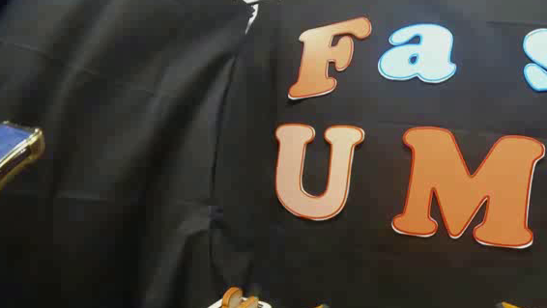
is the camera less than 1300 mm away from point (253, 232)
Yep.
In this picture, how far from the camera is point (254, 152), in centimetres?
107.1 cm.
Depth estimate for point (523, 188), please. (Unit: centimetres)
54.8 cm.
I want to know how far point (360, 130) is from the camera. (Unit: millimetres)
834 mm.
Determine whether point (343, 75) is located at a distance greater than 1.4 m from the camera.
Nope.
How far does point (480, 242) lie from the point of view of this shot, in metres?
0.596 m.
